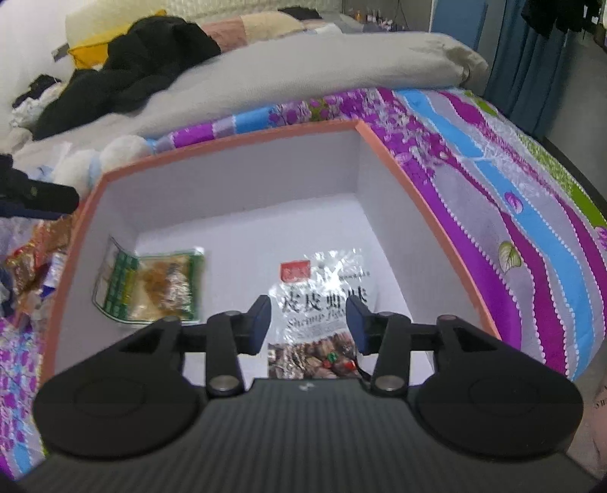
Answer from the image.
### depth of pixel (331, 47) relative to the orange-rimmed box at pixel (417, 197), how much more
16.5 inches.

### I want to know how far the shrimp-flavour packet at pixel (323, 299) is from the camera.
11.2 inches.

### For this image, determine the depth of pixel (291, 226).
14.1 inches.

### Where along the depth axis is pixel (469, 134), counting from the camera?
19.7 inches.

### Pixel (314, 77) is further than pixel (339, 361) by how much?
12.1 inches.

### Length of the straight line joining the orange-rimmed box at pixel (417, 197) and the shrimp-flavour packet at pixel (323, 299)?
5.5 inches.

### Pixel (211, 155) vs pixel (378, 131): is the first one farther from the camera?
No.

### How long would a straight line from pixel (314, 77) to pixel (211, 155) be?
14.0 inches.

